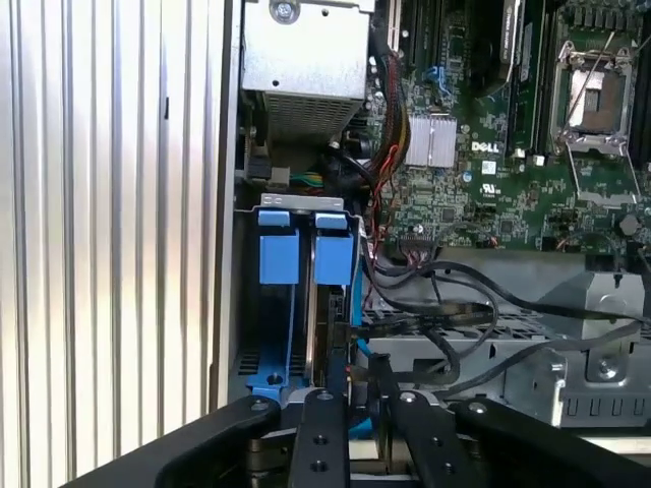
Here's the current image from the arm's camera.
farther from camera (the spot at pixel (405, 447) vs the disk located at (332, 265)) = the disk located at (332, 265)
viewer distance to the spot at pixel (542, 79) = 0.350 m
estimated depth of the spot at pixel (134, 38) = 0.339 m
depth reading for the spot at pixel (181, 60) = 0.346 m
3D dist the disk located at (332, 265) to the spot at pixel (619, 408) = 0.271 m
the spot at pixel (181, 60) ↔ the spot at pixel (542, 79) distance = 0.316 m
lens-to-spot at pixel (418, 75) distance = 0.348 m
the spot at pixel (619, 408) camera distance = 0.311 m
